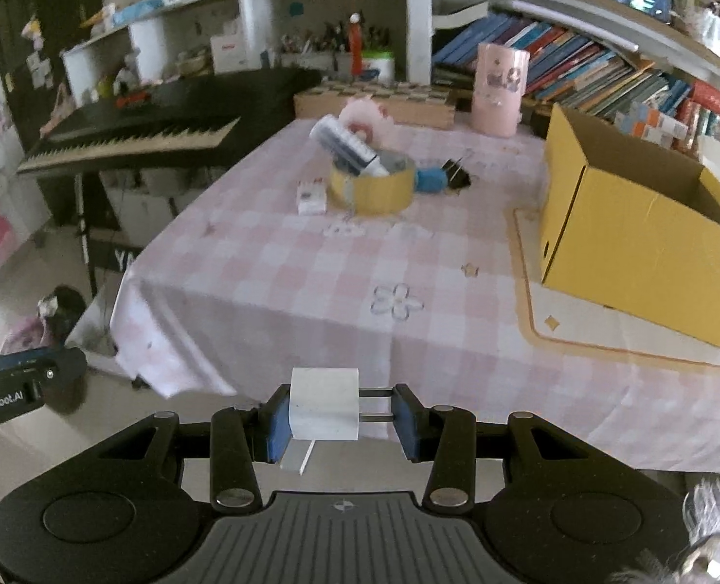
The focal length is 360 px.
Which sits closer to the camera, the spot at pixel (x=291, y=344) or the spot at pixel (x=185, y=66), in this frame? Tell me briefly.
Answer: The spot at pixel (x=291, y=344), by the look of it.
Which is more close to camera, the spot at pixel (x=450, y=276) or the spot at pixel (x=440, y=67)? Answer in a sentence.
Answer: That would be the spot at pixel (x=450, y=276).
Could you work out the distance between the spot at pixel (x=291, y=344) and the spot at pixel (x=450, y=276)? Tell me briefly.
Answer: Close to 147mm.
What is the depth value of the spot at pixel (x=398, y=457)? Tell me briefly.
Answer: Depth: 911mm.
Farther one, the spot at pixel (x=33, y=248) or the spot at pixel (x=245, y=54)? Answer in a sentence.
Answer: I think the spot at pixel (x=33, y=248).
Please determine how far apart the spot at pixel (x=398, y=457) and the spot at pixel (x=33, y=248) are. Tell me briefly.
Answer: Around 2502mm, point to point.
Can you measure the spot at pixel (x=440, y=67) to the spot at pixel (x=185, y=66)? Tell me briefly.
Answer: Roughly 733mm.
